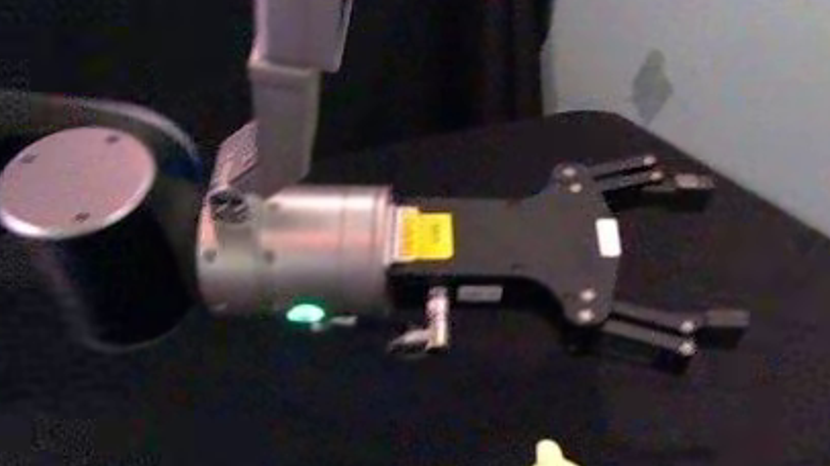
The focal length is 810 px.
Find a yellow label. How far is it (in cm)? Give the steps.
Position in the image: (424, 229)
Opposite edges: (399, 236), (452, 236)
Apparent size = 452 - 399 = 53 px
Physical size ≈ 2.2 cm
Depth = focal length · physical size / apparent size = 810 · 2.2 / 53 = 33.6 cm
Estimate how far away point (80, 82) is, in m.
0.808
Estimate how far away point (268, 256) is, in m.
0.316
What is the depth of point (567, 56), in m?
0.925
